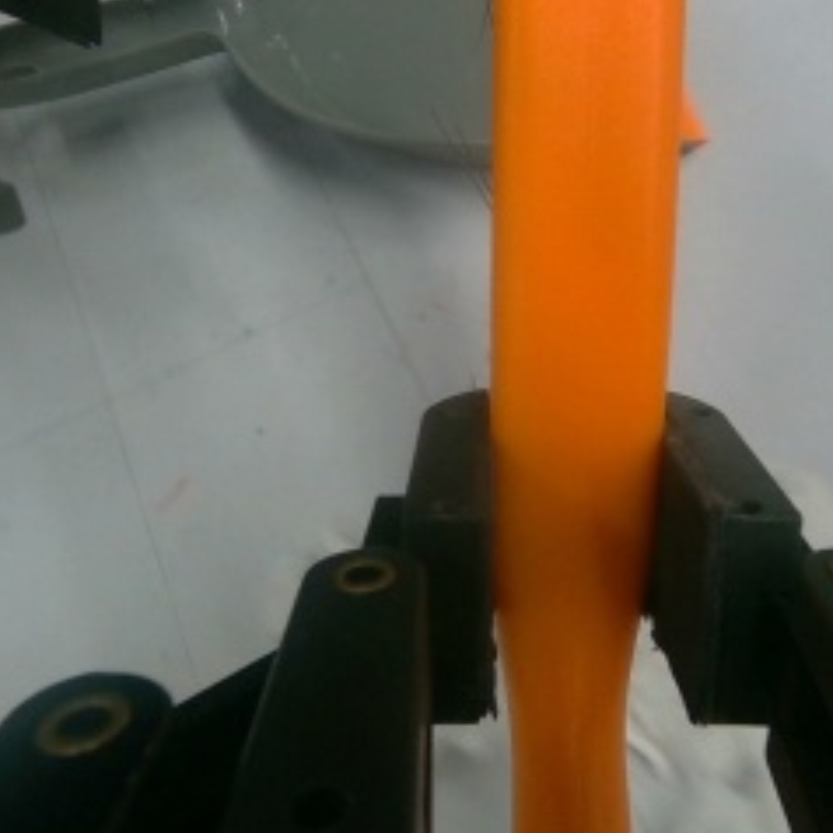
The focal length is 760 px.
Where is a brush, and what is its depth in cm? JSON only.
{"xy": [582, 309], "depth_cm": 8.6}
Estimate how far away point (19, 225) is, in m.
0.193
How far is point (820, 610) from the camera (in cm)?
6.7
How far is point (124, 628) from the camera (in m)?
0.213
